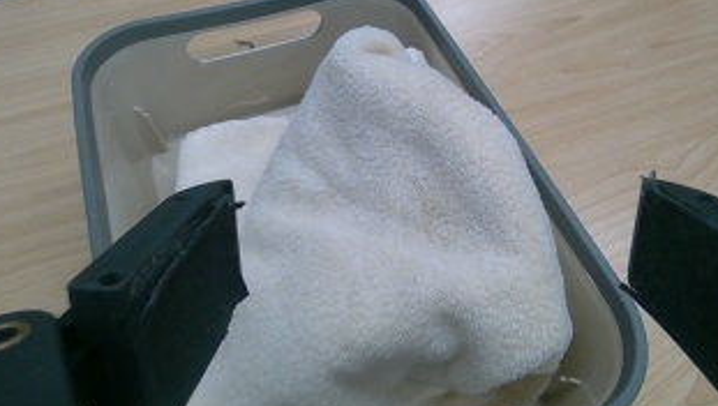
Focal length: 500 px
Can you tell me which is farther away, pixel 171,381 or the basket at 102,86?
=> The basket at 102,86 is deeper.
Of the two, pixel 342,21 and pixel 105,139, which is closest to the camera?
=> Pixel 105,139 is nearer.
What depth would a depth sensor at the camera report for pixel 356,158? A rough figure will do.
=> Close to 21 cm.
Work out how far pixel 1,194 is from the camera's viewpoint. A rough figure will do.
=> Roughly 32 cm from the viewpoint.
